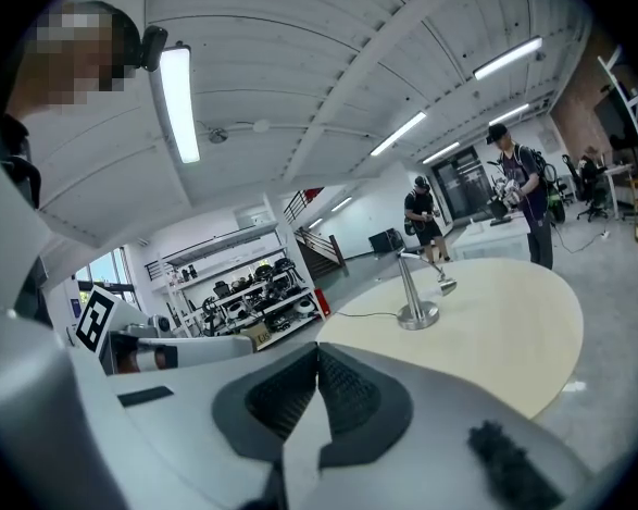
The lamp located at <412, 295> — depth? 19.5 inches
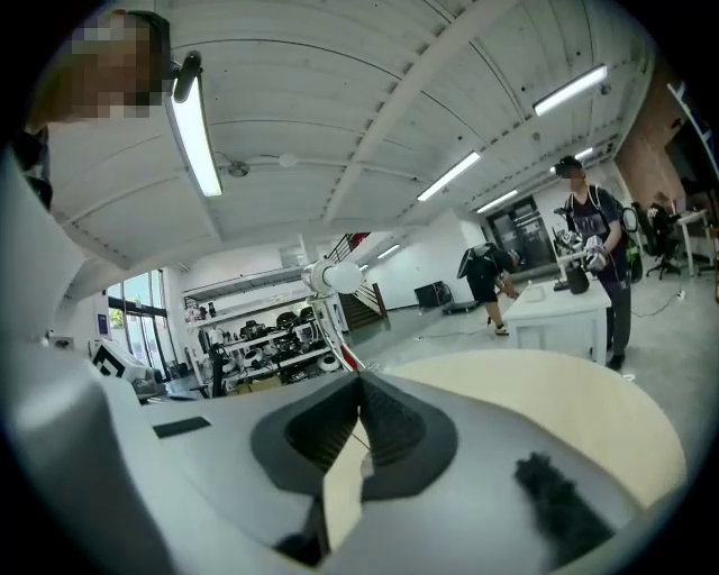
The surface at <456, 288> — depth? 175.8 inches
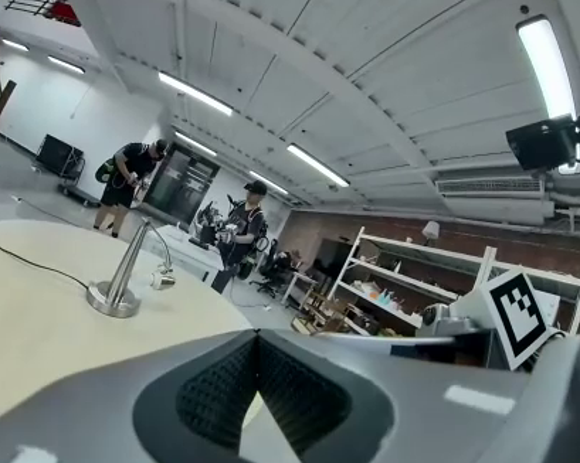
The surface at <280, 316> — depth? 145.1 inches
